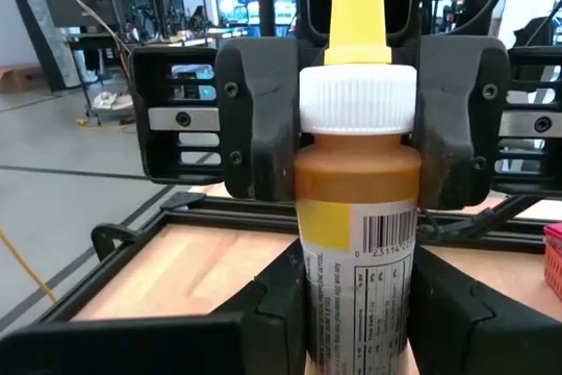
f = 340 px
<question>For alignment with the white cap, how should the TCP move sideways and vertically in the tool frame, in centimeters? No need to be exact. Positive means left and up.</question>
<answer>[1, 5]</answer>
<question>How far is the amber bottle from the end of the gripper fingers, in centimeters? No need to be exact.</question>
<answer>4</answer>
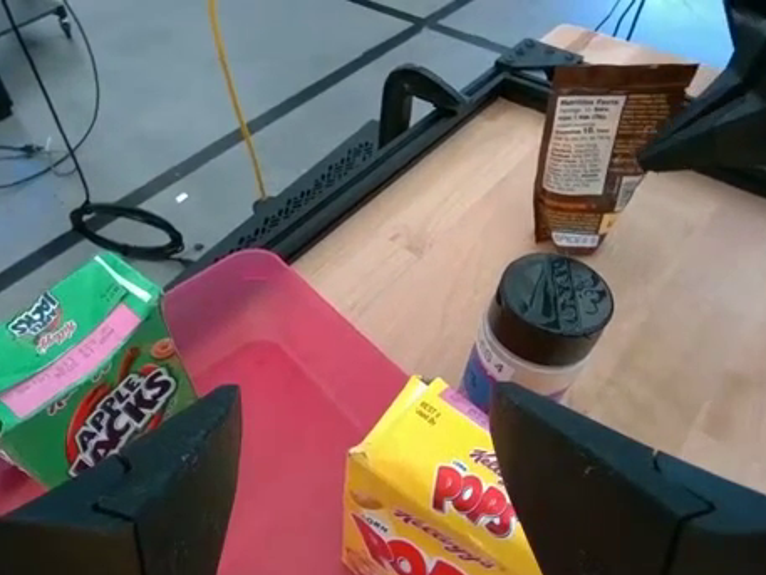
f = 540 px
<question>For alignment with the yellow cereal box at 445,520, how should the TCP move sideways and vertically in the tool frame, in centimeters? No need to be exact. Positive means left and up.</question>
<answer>[-3, -5]</answer>
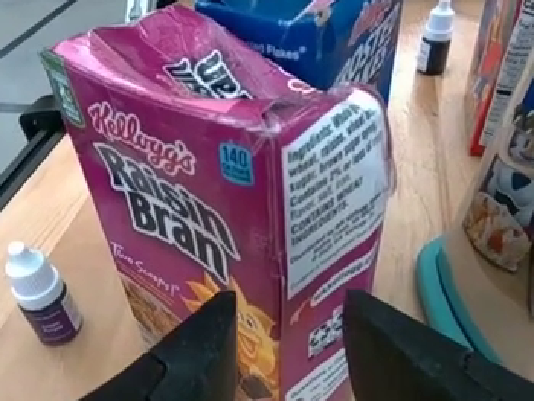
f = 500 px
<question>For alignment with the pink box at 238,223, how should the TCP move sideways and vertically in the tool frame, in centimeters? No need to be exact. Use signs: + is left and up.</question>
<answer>[1, 2]</answer>
